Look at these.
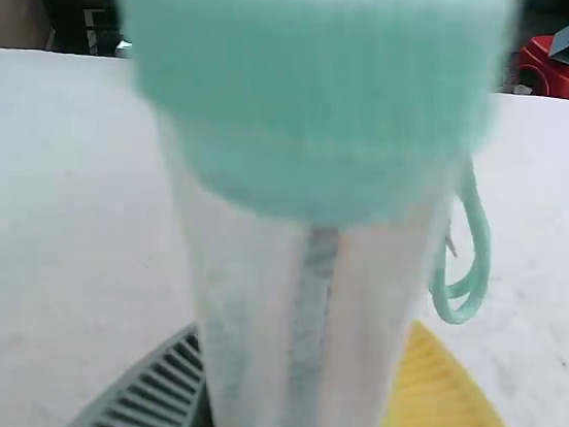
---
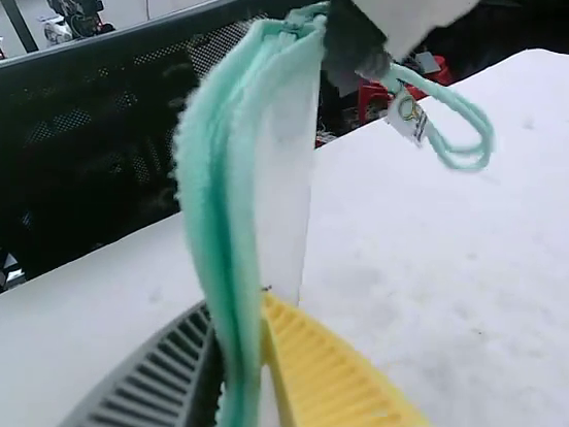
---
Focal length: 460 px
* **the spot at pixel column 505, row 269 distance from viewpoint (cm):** 32
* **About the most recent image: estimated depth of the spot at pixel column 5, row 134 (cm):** 47
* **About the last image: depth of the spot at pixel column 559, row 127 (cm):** 47
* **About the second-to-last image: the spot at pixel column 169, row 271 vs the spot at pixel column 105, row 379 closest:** spot at pixel column 105, row 379
